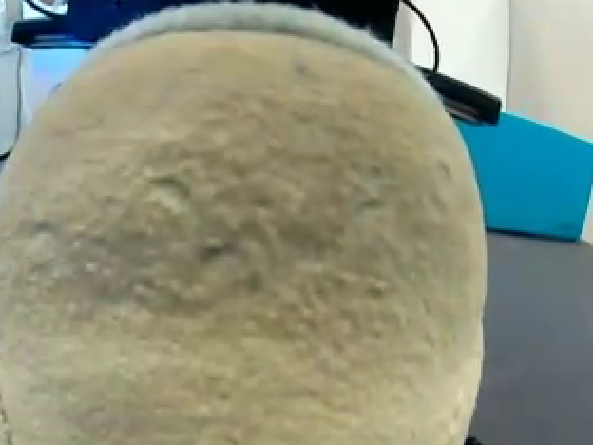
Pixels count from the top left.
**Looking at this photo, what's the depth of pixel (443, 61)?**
66.5 inches

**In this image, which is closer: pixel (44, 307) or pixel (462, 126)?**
Pixel (44, 307)

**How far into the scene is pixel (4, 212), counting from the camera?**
1.7 inches

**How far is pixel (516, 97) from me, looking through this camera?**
75.9 inches

